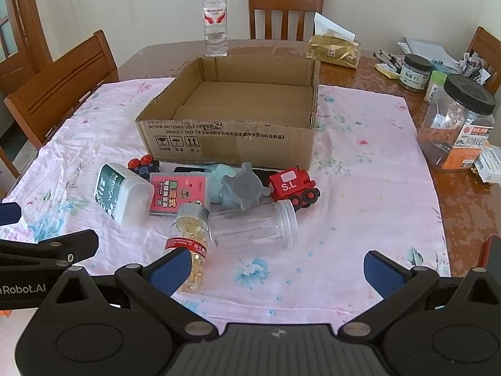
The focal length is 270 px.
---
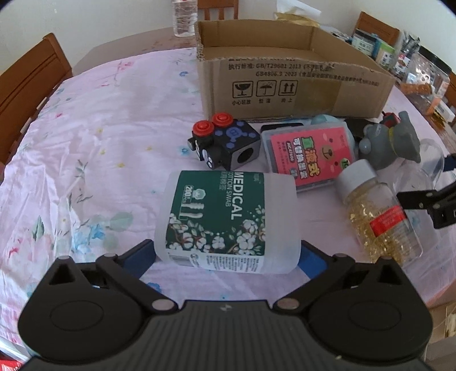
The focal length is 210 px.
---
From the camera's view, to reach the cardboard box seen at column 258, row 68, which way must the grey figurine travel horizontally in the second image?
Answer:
left
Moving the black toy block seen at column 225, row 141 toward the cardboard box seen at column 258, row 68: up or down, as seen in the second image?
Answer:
up
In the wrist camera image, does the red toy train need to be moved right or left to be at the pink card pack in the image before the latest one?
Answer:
left
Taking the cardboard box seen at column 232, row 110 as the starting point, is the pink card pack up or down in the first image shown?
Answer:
down
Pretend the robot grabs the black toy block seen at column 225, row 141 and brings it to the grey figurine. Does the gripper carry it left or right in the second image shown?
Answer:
right
